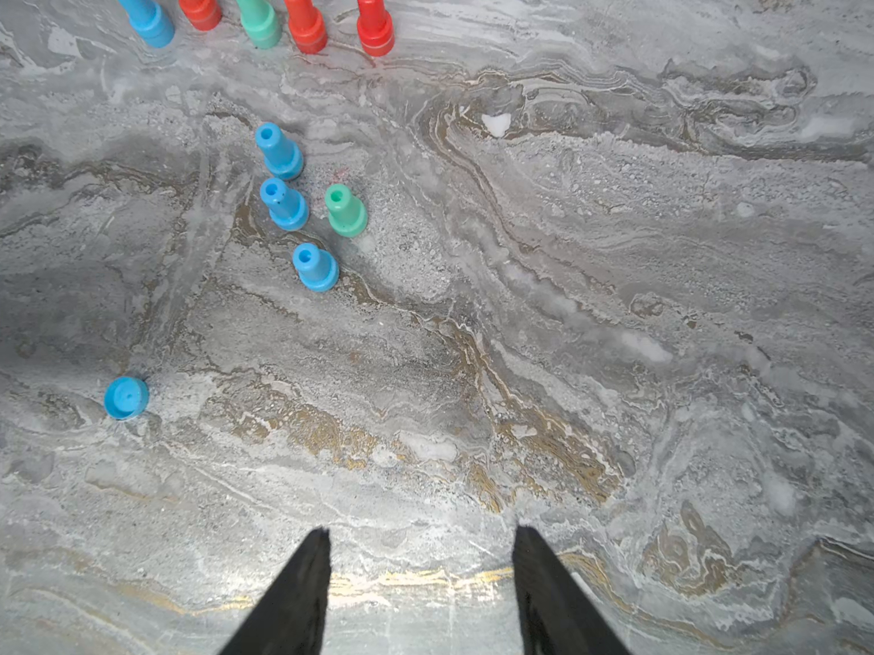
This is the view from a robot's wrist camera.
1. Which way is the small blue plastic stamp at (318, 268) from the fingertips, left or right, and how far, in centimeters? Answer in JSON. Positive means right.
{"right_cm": -6.9}
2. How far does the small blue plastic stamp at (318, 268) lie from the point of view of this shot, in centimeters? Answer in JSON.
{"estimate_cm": 23.9}
